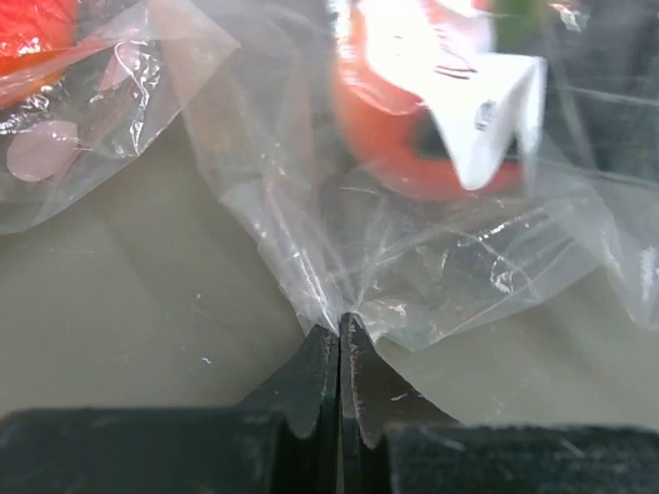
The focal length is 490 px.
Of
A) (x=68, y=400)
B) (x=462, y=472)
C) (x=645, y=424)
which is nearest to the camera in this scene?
(x=462, y=472)

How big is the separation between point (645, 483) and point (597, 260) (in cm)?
15.5

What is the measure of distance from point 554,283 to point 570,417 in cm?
4.5

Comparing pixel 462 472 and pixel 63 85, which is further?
pixel 63 85

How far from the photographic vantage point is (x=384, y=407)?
81 millimetres

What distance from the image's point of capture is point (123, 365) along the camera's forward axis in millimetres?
142

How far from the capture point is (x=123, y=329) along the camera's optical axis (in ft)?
0.482

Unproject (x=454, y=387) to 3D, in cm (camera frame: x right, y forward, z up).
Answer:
(4.0, 15.3, -4.5)

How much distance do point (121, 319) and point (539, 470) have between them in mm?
140

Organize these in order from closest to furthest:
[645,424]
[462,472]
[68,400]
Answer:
[462,472]
[68,400]
[645,424]

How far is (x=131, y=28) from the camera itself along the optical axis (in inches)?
6.22

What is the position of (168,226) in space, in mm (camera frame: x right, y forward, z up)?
(-54, 164, 7)

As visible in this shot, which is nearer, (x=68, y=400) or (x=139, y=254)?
(x=68, y=400)

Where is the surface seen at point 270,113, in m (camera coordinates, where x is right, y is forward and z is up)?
(-0.020, 0.170, 0.046)

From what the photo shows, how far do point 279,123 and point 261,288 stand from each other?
0.057 meters

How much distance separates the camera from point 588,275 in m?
0.173

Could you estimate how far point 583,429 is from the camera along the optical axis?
0.108 feet

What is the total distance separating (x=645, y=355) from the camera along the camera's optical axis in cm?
16.8

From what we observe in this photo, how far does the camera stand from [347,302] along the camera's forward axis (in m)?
0.151

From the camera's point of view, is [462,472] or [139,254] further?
[139,254]

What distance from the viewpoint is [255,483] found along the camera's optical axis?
0.032m

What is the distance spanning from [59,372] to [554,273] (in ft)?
0.525

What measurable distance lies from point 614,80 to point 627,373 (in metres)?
0.108
